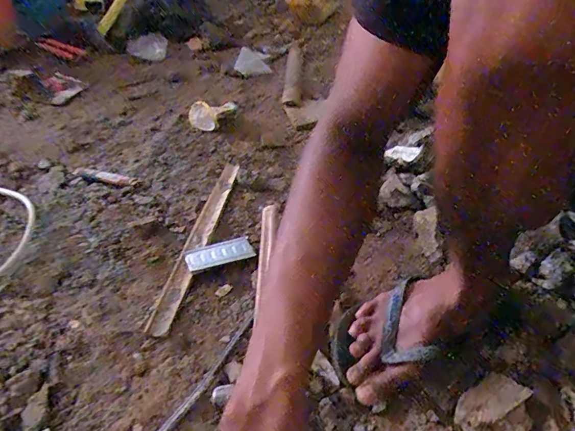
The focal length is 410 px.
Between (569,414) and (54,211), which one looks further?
(54,211)

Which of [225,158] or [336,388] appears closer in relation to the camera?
[336,388]

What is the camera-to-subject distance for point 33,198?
65.9cm

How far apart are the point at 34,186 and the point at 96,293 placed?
0.825ft

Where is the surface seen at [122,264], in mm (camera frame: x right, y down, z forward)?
(-242, 72, 595)

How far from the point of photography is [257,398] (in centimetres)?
46.4

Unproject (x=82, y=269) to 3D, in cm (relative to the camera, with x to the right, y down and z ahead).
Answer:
(-29.6, 7.8, 58.7)

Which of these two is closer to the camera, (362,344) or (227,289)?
(362,344)

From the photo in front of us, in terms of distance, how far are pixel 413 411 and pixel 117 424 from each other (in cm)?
32.6

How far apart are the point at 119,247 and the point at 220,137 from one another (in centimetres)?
33.8

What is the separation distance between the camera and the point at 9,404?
1.432 ft

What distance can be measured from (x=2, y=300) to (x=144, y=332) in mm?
193

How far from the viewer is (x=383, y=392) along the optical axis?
462 millimetres

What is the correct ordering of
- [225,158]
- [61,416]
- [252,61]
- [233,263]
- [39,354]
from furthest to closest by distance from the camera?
[252,61], [225,158], [233,263], [39,354], [61,416]

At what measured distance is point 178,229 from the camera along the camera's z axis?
64.6 cm

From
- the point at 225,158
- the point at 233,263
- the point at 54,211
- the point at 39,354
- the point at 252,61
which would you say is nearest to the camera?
the point at 39,354

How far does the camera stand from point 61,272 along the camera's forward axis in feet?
1.892

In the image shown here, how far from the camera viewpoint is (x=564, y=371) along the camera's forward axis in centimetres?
48.0

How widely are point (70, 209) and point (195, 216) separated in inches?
7.87

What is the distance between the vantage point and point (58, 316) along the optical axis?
1.731 feet

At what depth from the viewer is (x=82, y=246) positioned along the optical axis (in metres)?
0.612

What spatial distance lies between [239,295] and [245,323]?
44 mm

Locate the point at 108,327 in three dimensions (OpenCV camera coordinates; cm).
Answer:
(-23.0, 14.3, 51.9)
